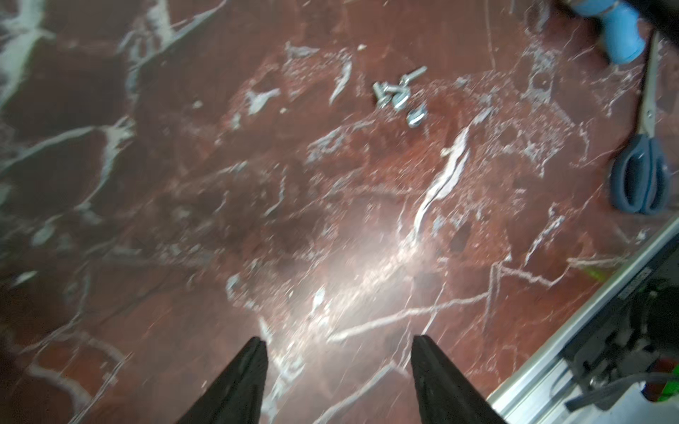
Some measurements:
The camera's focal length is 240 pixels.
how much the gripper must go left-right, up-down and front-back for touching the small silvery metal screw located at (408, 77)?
To get to the small silvery metal screw located at (408, 77): 54 millimeters to the right, 92 millimeters up and 144 millimeters forward.

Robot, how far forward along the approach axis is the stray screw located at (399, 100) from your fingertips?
That'd be 139 millimeters.

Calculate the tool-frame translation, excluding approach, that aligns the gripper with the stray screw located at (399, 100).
The in-plane displacement from the gripper axis to the stray screw located at (399, 100) amounts to 48 millimeters to the right and 77 millimeters up.

